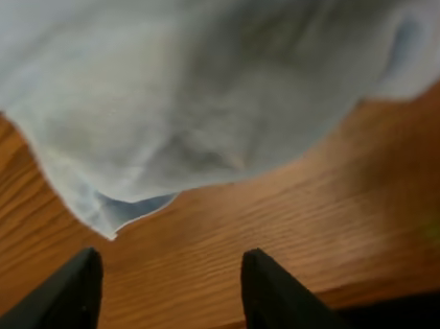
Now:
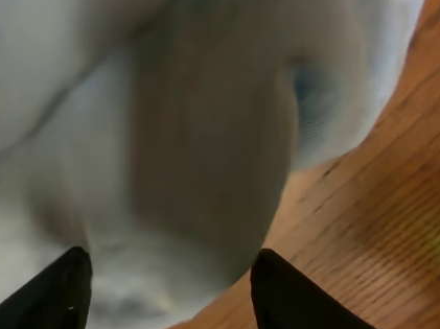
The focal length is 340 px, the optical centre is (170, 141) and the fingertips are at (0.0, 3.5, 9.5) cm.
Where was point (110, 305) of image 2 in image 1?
[196, 153]
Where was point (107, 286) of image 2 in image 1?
[200, 138]
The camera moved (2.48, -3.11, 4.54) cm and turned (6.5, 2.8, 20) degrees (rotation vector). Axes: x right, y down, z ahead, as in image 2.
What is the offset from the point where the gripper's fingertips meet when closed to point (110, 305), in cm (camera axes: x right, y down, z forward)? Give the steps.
Match in image 1: (196, 153)
Lens distortion: small
Corrected for the turn = (196, 153) rotated by (-6.5, -2.8, -20) degrees = (189, 184)
Shift in y = 184 - 305 = -121 px
Pixels from centre = 184 - 141 = 43 px
Depth = (focal length * move down - pixels from centre * move ahead) / shift = (340 * (-3.11) - 43 * 4.54) / (-121) = (-1057.4 - 195.22) / (-121) = -1252.62 / (-121) = 10.4 cm
Right of the camera = (x - centre x) * depth / focal length = (110 - 170) * 10.4 / 340 = -1.8 cm
Down from the camera = (y - centre y) * depth / focal length = (305 - 141) * 10.4 / 340 = 5.0 cm
From the fingertips = (right, down, depth) - fingertips = (-1.8, 5.0, 10.4) - (0.0, 3.5, 9.5) = (-1.8, 1.5, 0.9) cm
Would closing now pinch that exact spot? no
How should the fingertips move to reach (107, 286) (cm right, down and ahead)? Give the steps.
Match in image 1: (200, 138)
Lens distortion: small
Corrected for the turn = (200, 138) rotated by (-6.5, -2.8, -20) degrees = (188, 169)
Shift in y = 169 - 286 = -117 px
Pixels from centre = 169 - 141 = 28 px
Depth = (focal length * move down - pixels from centre * move ahead) / shift = (340 * (-3.11) - 28 * 4.54) / (-117) = (-1057.4 - 127.12) / (-117) = -1184.52 / (-117) = 10.1 cm
Right of the camera = (x - centre x) * depth / focal length = (107 - 170) * 10.1 / 340 = -1.9 cm
Down from the camera = (y - centre y) * depth / focal length = (286 - 141) * 10.1 / 340 = 4.3 cm
From the fingertips = (right, down, depth) - fingertips = (-1.9, 4.3, 10.1) - (0.0, 3.5, 9.5) = (-1.9, 0.8, 0.6) cm
Would closing now pinch that exact spot? maybe
